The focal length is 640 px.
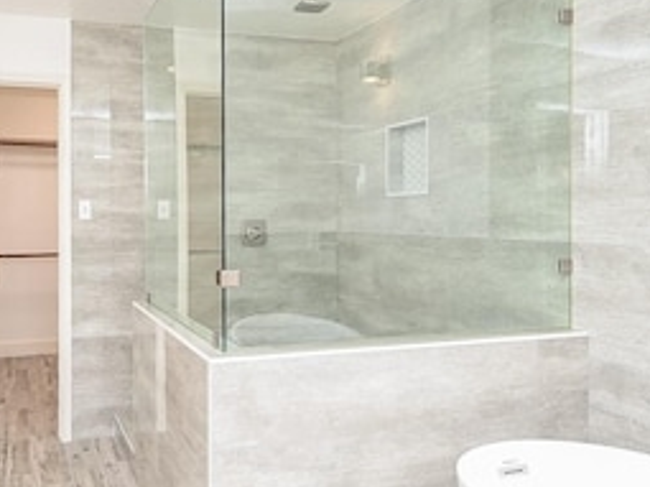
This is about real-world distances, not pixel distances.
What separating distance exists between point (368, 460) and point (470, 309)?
766 millimetres

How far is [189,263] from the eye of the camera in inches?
104

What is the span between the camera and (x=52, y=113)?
574 cm

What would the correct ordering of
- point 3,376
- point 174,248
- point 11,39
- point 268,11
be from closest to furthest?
point 268,11 → point 174,248 → point 11,39 → point 3,376

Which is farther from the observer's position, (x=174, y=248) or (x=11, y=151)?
(x=11, y=151)

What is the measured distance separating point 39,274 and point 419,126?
4467mm

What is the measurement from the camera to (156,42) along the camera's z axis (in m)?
3.22

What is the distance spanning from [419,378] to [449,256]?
68 centimetres

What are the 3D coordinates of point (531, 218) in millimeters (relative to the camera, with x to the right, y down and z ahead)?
(805, -112, 2756)

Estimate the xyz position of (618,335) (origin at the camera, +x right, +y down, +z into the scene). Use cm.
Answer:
(104, 33, 254)

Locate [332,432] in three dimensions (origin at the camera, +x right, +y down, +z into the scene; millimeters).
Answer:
(4, 621, 2189)

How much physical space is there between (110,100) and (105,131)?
0.62ft

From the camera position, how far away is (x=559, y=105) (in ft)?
8.84

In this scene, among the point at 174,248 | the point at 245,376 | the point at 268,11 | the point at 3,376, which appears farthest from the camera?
the point at 3,376

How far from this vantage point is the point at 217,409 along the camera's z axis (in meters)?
2.03

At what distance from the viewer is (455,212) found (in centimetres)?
287

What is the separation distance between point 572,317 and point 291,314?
111cm

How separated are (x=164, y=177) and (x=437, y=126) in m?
1.32

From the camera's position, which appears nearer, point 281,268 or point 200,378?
point 200,378

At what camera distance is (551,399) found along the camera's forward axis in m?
2.58

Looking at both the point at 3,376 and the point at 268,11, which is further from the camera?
the point at 3,376

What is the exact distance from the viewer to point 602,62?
2.53 metres

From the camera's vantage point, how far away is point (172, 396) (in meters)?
2.50
